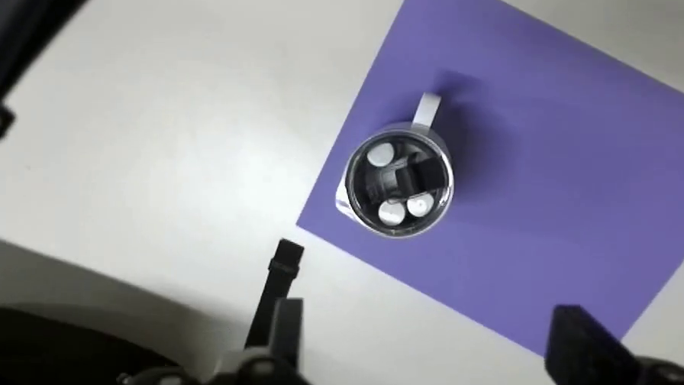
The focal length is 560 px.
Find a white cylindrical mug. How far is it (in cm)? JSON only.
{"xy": [398, 184], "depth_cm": 43.7}
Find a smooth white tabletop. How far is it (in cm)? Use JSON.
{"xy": [140, 148], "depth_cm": 56.7}
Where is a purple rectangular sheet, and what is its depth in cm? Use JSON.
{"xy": [592, 192], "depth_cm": 49.9}
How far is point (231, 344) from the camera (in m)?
0.620
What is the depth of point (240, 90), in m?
0.530
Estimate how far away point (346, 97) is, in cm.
51.5
